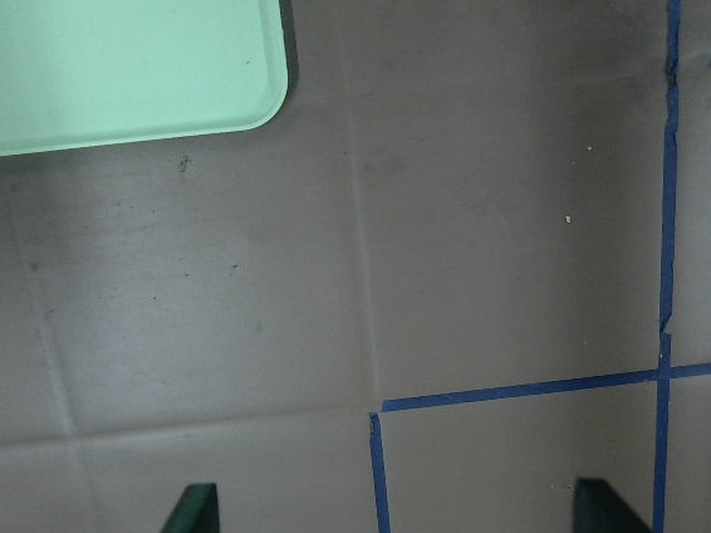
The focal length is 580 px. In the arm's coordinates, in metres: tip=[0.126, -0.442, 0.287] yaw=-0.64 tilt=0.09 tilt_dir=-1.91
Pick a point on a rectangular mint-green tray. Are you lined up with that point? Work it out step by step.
Rectangular mint-green tray: at (96, 58)
Where the gripper would land: (357, 290)
Offset right in the image ≈ -0.175 m
Offset up in the image ≈ 0.168 m
Image right, in the arm's axes = (cos(yaw), sin(yaw)) = (cos(-0.64), sin(-0.64)) = (0.802, -0.597)
Image up, in the arm's axes = (-sin(yaw), cos(yaw)) = (0.597, 0.802)
Move = offset right · image right + offset up · image up = -0.175 · (0.802, -0.597) + 0.168 · (0.597, 0.802) = (-0.040, 0.239) m
Target = tip + move = (0.126, -0.442) + (-0.040, 0.239) = (0.086, -0.203) m
Length of the move = √((-0.040)² + 0.239²) = 0.242 m
Lined up (within 0.02 m)? 0.242 ≥ 0.02, so no
